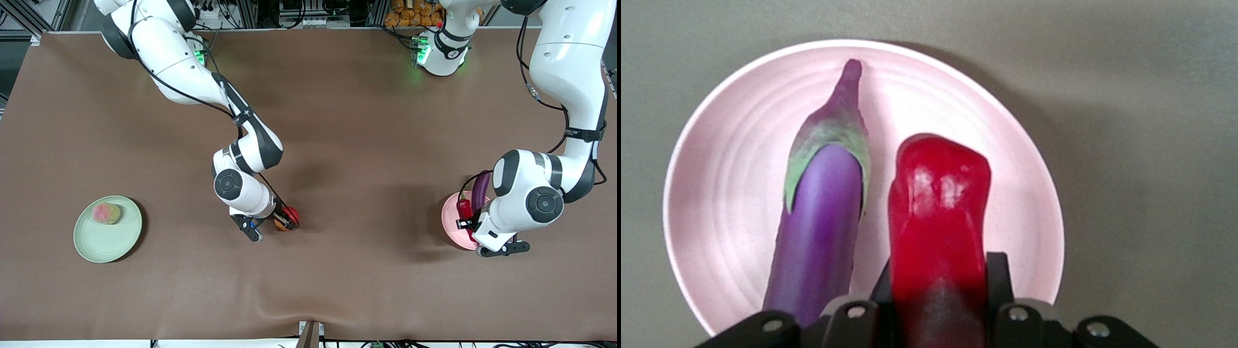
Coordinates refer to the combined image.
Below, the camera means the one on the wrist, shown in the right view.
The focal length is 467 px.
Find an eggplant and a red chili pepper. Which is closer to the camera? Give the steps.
Eggplant: at (820, 223), depth ≈ 20.2 cm
Red chili pepper: at (938, 247), depth ≈ 11.7 cm
Depths: 11.7 < 20.2
Closer: red chili pepper
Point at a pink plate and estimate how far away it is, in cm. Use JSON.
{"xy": [722, 187], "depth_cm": 24.2}
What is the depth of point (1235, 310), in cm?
24.3
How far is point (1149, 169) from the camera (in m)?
0.231
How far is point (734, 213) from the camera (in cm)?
24.7
